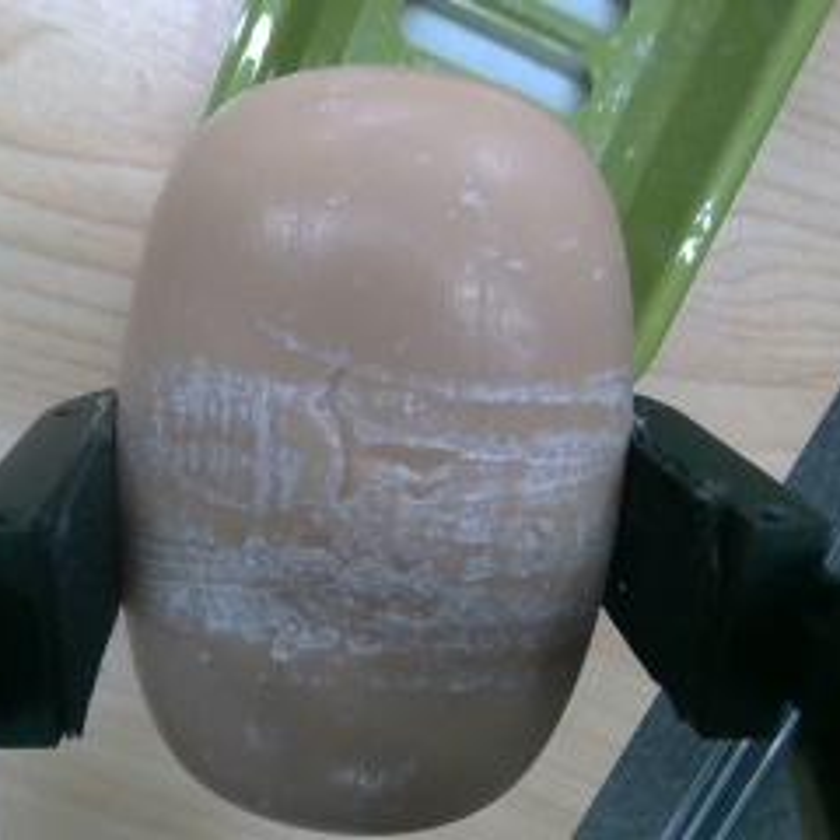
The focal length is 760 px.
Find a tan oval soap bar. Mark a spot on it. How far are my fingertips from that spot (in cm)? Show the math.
Where the fingertips would meet: at (370, 463), depth ≈ 11.2 cm
Tan oval soap bar: at (376, 376), depth ≈ 7.0 cm
Ahead = object depth − fingertip depth = 7.0 − 11.2 = -4.2 cm
Right of the fingertips ≈ -0.3 cm
Down from the fingertips ≈ -1.0 cm
Distance = √(ahead² + right² + down²) = √((-4.2)² + (-0.3)² + (-1.0)²) = 4.3 cm
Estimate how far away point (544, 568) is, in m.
0.077
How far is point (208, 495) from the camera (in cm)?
7.7
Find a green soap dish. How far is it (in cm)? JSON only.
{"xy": [663, 75], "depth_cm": 15.7}
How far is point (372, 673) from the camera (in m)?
0.077
